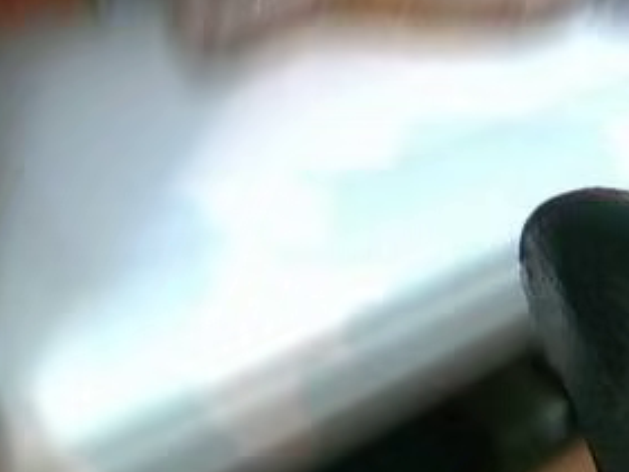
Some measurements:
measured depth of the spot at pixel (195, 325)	19.0cm
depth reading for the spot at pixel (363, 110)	24.5cm
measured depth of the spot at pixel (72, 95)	23.0cm
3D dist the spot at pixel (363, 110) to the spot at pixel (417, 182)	2.8cm
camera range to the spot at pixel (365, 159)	23.2cm
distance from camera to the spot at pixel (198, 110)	23.5cm
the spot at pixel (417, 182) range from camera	22.9cm
